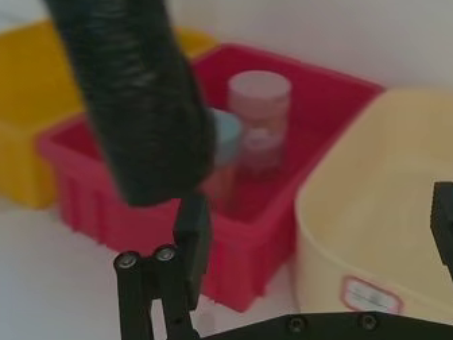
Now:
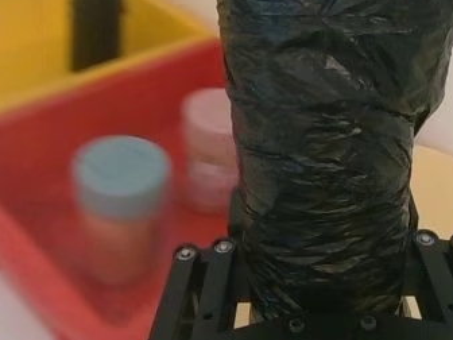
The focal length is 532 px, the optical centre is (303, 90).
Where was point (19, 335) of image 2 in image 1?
hidden
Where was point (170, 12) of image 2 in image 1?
[177, 31]
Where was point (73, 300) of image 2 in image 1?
[210, 214]
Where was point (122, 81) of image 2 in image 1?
hidden
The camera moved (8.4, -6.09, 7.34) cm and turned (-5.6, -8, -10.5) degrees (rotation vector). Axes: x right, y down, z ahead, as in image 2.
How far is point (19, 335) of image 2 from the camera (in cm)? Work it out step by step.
Same point in image 1: hidden, so can't triangulate
Depth ≈ 28.6 cm
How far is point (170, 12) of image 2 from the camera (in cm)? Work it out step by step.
Same point in image 1: (177, 31)
Lens distortion: small
With the camera's turn undone = (177, 31) rotated by (5.6, 8, 10.5) degrees = (269, -36)
Parallax in x = 269 - 170 = 99 px
Pixels from centre = 269 - 303 = -34 px
Depth = (focal length · move right - pixels from centre · move ahead) / parallax = (532 · 8.4 - (-34) · 7.34) / 99 = (4468.8 - (-249.56)) / 99 = 4718.36 / 99 = 47.7 cm
